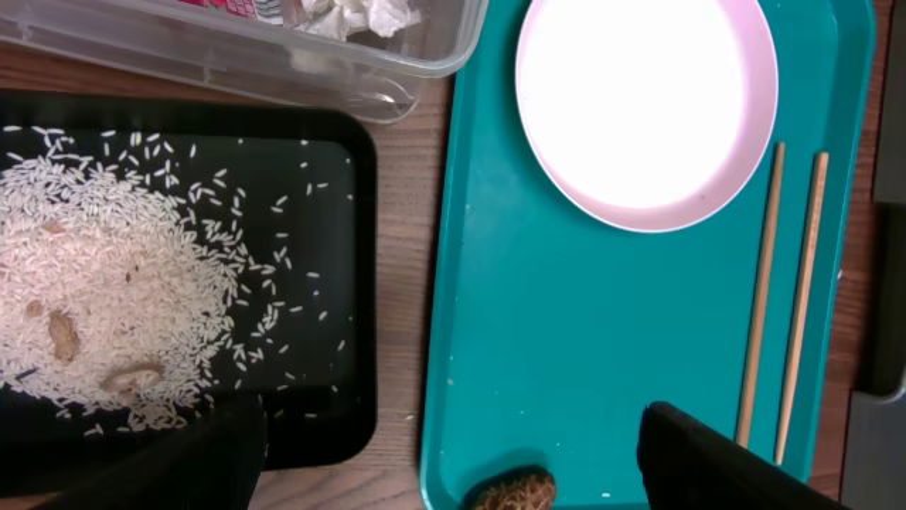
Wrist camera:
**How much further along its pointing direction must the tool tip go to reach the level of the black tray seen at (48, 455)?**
9.9cm

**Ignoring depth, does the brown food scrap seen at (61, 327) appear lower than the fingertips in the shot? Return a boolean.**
false

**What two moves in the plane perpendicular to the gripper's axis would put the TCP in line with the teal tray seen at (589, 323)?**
right 9.2cm, then down 10.7cm

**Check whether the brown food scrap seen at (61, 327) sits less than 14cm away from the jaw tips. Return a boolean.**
false

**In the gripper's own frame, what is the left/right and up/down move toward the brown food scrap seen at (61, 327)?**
left 20.5cm, then down 6.6cm

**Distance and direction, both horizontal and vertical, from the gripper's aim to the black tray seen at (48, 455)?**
left 21.5cm, then down 12.9cm

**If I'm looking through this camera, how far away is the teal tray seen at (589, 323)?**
31.4cm

